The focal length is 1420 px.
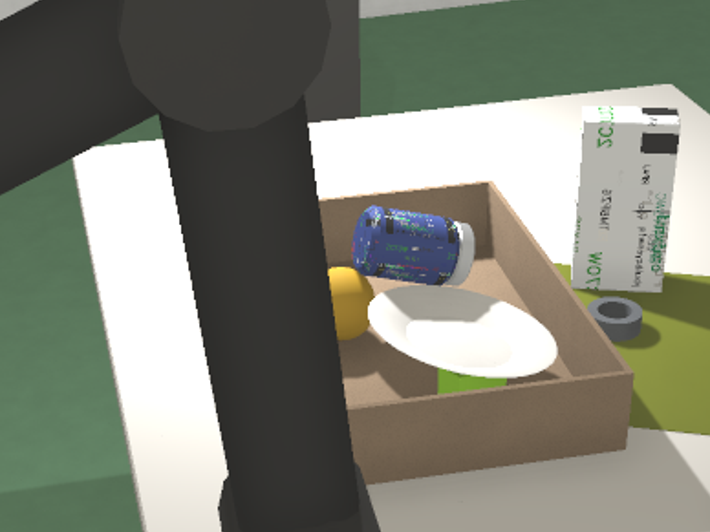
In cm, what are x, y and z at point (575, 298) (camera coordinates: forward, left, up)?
(124.6, -19.2, -2.9)

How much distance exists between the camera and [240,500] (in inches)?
33.87

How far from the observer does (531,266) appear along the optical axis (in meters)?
1.350

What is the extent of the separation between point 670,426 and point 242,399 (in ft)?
1.691

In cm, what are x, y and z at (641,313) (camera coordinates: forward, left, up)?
(133.2, -26.6, -4.5)

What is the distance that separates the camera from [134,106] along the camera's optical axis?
2.340ft

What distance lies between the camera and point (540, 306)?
4.384 ft

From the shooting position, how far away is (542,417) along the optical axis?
1.140 metres

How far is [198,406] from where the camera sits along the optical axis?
1235 millimetres

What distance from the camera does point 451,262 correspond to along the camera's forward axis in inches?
51.00

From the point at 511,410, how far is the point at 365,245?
0.238 m

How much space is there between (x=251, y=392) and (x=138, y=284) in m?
0.650

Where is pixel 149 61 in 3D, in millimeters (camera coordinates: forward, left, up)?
(683, 99, 98)

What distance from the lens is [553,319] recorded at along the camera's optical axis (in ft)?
4.277

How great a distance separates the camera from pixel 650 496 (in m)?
1.119

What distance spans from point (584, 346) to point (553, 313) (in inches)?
3.09
